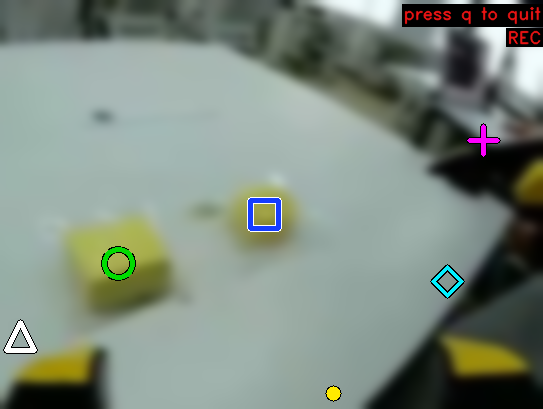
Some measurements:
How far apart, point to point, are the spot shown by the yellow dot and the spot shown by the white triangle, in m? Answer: 0.275
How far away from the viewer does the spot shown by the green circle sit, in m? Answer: 0.310
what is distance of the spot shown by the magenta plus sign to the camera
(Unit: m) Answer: 0.826
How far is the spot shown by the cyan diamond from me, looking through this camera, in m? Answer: 0.481
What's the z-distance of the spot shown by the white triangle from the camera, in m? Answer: 0.253
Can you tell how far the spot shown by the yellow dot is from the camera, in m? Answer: 0.303
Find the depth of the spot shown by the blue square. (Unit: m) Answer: 0.439
